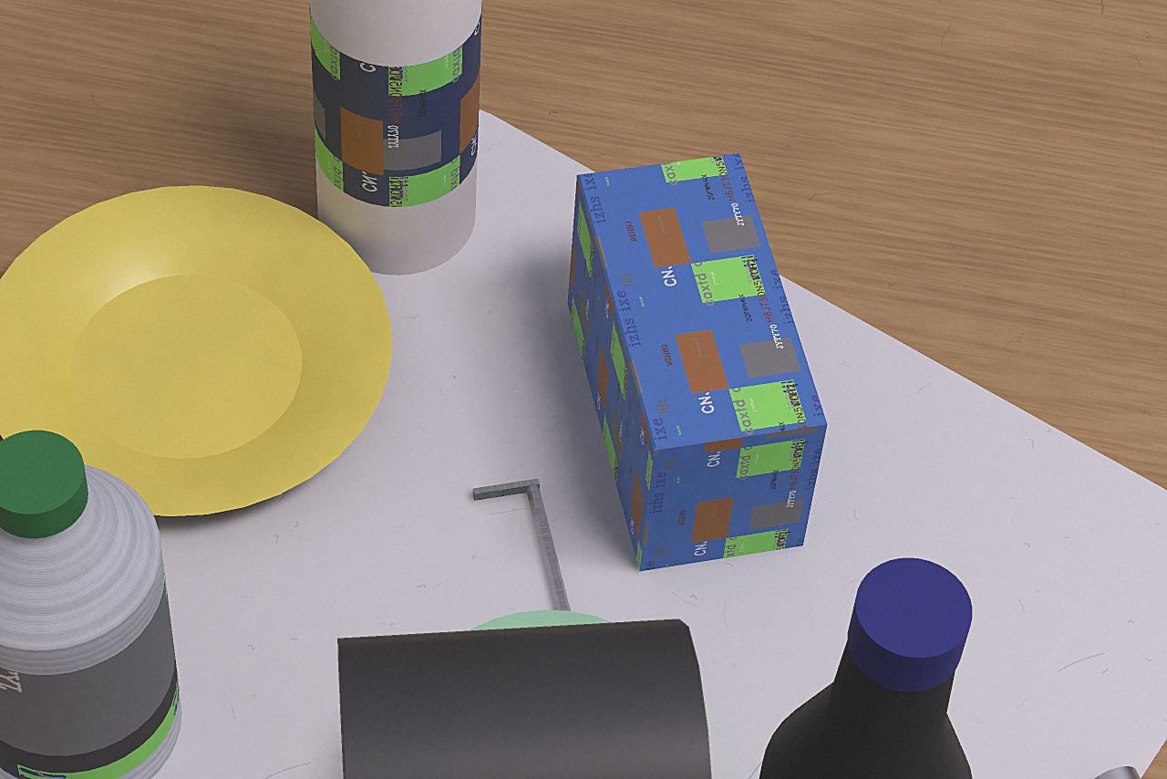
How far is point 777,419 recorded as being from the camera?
0.966 meters

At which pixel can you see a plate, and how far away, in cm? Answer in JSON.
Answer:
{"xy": [194, 344], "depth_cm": 106.1}

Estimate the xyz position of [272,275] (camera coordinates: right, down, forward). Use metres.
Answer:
(-0.115, -0.042, 1.077)

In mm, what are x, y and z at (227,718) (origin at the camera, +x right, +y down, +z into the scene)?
(-119, 110, 975)

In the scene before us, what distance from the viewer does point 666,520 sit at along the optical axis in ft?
3.259

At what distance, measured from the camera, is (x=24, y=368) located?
1041 mm

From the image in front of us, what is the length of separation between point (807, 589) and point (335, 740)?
174 mm

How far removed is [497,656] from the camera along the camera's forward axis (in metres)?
0.491

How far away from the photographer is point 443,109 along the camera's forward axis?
102.3 cm

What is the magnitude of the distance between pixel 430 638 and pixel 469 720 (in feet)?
0.080

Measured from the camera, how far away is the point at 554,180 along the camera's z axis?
1.121m

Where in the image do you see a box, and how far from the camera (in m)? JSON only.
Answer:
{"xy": [693, 362], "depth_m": 0.978}

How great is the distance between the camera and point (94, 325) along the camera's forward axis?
106.4 centimetres

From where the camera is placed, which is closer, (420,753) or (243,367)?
(420,753)

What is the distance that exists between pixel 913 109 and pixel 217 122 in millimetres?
275

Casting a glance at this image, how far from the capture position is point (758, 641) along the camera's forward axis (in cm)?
100.3

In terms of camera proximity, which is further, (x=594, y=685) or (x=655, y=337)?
(x=655, y=337)

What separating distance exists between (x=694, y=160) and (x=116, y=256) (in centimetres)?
21.9

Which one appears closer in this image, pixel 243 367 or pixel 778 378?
pixel 778 378
